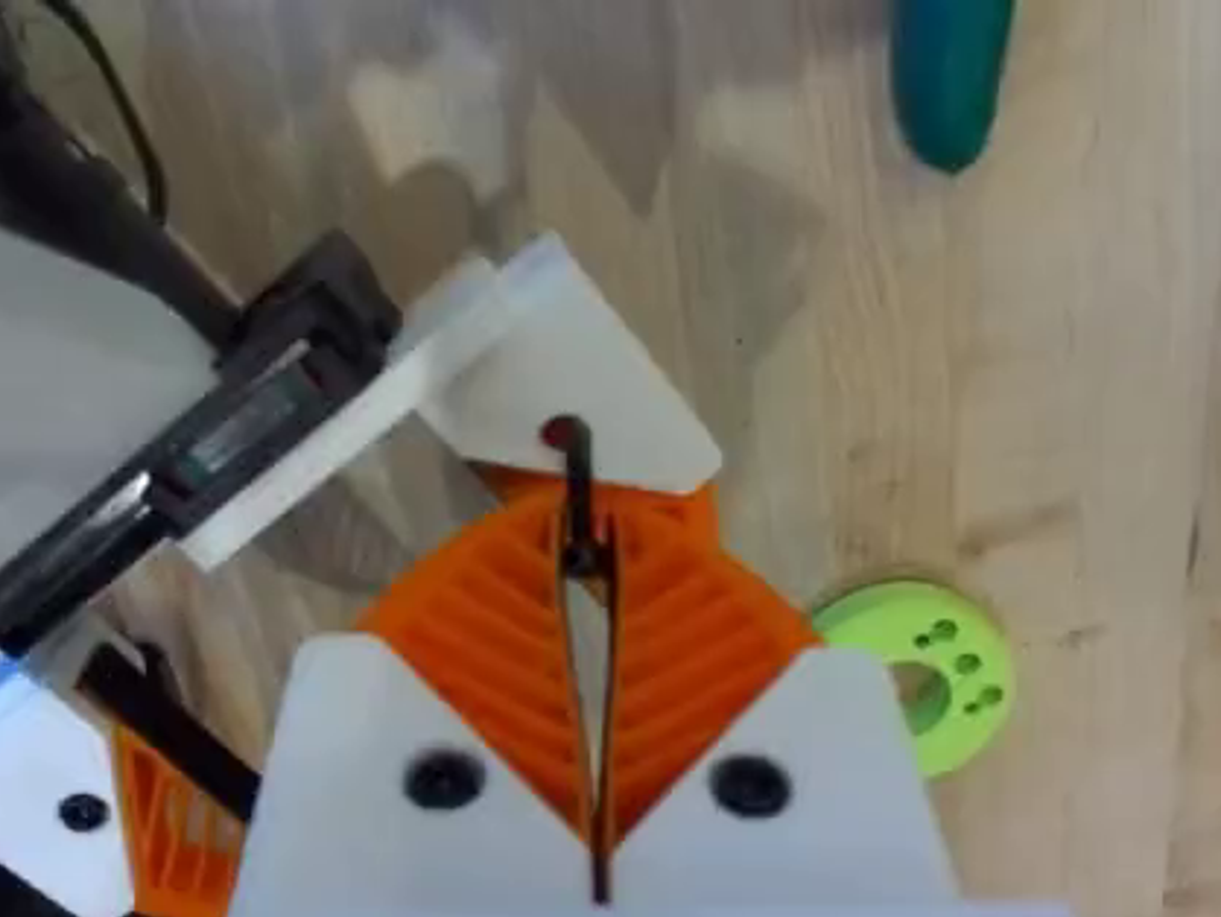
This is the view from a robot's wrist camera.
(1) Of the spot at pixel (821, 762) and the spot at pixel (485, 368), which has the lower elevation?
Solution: the spot at pixel (485, 368)
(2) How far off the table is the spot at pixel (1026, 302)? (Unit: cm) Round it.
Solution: 0 cm
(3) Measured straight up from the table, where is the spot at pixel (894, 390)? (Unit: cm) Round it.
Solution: 0 cm
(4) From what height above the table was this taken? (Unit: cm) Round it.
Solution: 36 cm
